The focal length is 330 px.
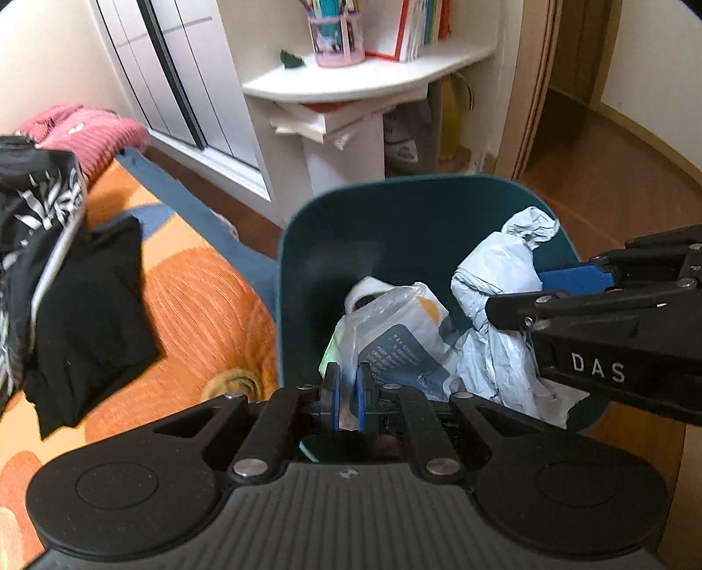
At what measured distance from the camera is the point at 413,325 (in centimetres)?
16.1

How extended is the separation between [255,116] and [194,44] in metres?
0.333

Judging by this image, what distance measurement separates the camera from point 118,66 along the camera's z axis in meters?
0.891

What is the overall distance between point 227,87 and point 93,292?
2.056 feet

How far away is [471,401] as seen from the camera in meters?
0.087

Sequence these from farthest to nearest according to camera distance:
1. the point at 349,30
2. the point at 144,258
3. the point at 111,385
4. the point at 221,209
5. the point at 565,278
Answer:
the point at 221,209, the point at 349,30, the point at 144,258, the point at 111,385, the point at 565,278

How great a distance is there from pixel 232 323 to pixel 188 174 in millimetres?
1069

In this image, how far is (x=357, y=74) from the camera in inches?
18.88

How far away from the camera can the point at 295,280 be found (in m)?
0.246

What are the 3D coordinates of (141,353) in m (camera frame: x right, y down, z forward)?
(-0.191, 0.054, 0.254)

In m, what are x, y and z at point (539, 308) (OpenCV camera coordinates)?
(0.074, 0.006, 0.115)

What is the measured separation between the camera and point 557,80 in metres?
1.318

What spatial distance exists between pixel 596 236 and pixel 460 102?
568 mm

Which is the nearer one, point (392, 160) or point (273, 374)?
point (273, 374)

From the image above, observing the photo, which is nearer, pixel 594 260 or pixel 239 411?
pixel 239 411

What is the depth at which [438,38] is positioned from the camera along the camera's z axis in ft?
1.938

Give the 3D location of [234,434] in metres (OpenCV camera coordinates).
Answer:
(-0.031, 0.037, 0.078)

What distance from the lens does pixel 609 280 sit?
12.5 cm

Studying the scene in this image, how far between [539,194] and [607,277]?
957 millimetres

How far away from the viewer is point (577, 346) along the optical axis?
8.6cm

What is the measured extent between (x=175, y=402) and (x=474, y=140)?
98.4 centimetres

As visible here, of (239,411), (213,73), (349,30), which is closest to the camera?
(239,411)

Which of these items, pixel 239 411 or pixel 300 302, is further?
pixel 300 302
